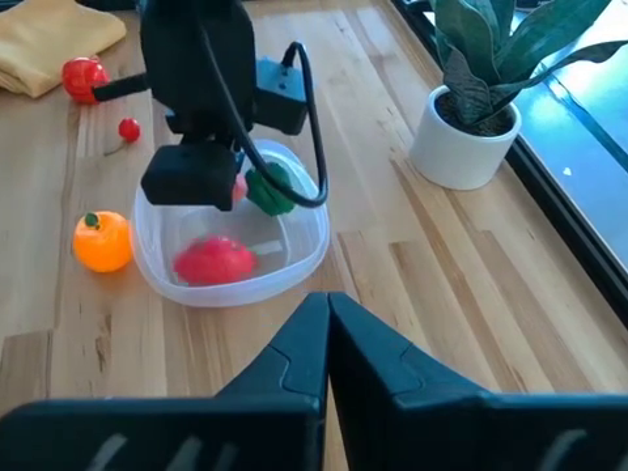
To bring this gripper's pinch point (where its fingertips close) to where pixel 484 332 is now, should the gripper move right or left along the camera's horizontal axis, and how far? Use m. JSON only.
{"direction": "right", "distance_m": 0.150}

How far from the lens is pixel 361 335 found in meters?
0.080

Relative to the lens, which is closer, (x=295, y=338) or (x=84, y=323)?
(x=295, y=338)

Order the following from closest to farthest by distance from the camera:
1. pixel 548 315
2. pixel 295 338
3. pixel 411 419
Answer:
pixel 411 419
pixel 295 338
pixel 548 315

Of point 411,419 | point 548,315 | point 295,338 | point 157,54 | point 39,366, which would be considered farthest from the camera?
point 548,315

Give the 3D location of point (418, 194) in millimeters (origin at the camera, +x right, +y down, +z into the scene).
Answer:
(115, -46, 481)

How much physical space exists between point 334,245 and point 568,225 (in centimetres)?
25.1

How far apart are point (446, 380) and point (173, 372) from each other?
1.055 feet

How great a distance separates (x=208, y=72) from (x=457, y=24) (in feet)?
0.838

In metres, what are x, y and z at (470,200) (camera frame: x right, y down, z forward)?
(0.173, -0.039, 0.484)

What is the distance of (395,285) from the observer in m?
0.410

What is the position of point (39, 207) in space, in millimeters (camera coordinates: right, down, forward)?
(-287, -29, 422)

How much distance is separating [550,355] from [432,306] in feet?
0.351

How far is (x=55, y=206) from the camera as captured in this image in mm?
425

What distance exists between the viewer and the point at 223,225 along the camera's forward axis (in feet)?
1.408

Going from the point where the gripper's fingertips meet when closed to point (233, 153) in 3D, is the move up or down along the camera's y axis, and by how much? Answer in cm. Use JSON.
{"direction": "up", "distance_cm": 8.3}

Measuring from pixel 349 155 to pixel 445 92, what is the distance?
0.410 ft

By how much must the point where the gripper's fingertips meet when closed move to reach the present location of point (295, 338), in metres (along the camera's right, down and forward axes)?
(-0.007, 0.000, -0.032)

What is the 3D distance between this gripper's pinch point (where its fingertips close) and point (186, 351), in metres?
0.279

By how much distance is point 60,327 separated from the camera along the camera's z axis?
35.1cm

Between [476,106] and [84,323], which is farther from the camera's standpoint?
[476,106]

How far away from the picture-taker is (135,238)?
0.394 m

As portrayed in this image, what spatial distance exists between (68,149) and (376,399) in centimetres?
51.7

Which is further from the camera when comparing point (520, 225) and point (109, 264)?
point (520, 225)

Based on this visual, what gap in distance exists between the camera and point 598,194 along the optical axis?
5.186 ft

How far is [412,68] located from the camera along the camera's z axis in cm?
62.2

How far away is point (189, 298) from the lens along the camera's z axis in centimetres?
35.8
